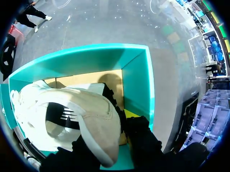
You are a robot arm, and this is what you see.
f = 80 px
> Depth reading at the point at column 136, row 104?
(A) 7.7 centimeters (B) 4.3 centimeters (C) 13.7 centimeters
C
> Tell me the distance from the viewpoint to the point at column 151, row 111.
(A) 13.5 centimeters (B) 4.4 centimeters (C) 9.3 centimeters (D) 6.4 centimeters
C
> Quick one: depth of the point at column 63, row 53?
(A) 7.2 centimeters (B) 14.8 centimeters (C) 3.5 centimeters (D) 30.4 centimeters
A
